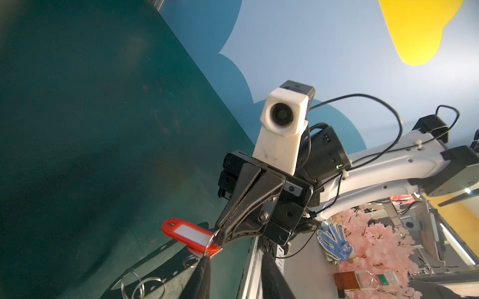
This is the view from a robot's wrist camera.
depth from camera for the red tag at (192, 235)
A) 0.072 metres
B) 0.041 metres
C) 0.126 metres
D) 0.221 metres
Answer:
C
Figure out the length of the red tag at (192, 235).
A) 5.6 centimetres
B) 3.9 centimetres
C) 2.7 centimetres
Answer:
B
